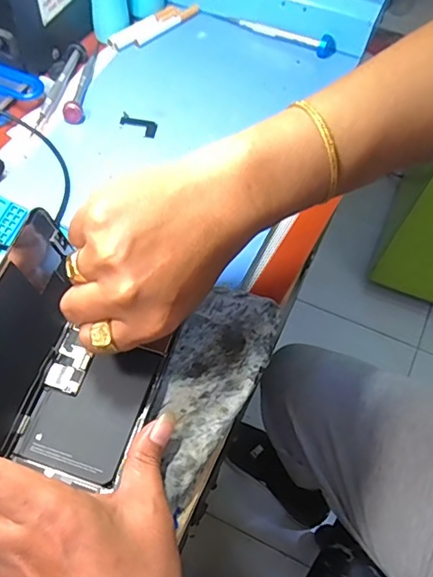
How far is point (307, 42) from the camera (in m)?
0.46
